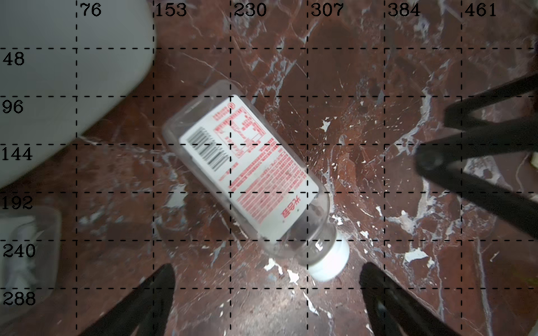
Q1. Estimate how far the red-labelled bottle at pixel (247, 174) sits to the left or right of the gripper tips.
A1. 0.5 in left.

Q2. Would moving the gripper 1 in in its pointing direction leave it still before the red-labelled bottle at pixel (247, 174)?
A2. Yep.

